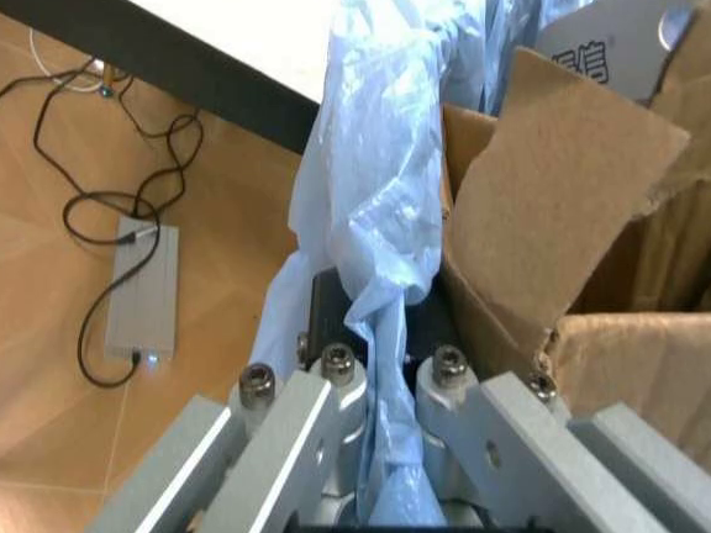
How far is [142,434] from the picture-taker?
0.803 m

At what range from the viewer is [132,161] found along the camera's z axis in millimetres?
1061

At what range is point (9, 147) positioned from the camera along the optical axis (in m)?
0.900

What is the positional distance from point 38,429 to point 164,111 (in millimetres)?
758

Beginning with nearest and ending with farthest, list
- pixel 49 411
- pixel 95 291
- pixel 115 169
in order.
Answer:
1. pixel 49 411
2. pixel 95 291
3. pixel 115 169

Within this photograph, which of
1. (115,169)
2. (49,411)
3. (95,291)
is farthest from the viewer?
(115,169)

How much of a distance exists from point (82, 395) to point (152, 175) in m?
0.487

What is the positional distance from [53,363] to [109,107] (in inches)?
23.18

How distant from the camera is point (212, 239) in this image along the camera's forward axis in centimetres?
109.4

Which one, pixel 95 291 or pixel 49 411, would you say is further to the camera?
pixel 95 291

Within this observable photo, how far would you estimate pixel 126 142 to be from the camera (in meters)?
1.076

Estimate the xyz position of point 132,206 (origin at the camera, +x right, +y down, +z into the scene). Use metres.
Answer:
(-0.577, -0.116, 1.002)

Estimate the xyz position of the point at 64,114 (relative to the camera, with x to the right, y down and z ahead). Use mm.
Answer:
(-770, -303, 1009)

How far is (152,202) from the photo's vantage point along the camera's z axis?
1.039m

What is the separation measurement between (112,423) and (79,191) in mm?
452

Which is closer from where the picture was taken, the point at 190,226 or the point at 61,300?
the point at 61,300

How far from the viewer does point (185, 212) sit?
1.084 m

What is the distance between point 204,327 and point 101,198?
359 millimetres

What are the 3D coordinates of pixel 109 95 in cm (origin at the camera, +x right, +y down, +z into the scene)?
(-71.2, -37.0, 110.9)

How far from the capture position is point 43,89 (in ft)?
3.309

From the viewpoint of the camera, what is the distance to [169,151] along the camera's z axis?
3.739ft

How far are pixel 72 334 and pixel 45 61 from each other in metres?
0.639

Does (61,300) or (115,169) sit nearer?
(61,300)
